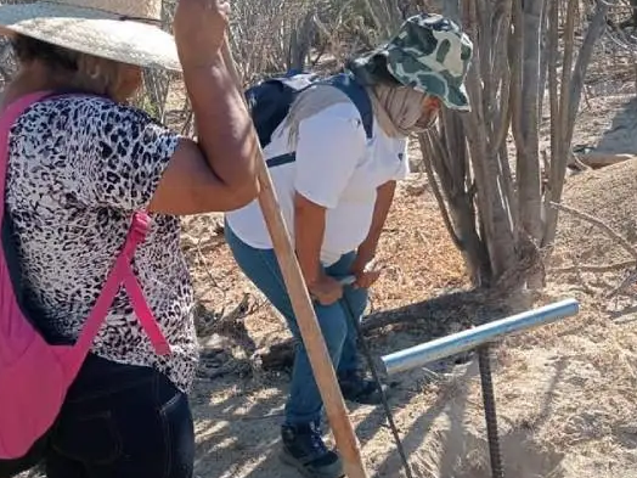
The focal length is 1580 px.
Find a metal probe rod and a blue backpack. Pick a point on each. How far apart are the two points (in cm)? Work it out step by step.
Metal probe rod: pixel (477, 336), depth ≈ 265.8 cm
Blue backpack: pixel (286, 93), depth ≈ 407.3 cm
Gap across the image ≈ 64.4 cm
Depth gap = 407.3 - 265.8 = 141.5 cm
Straight-line distance = sqrt(gap across the image^2 + depth gap^2) = sqrt(64.4^2 + 141.5^2) = 155.5 cm
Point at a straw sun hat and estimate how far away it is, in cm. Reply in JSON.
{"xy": [92, 0], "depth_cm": 290.2}
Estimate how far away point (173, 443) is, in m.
2.783
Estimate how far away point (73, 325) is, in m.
2.725
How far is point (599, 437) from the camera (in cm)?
455.4
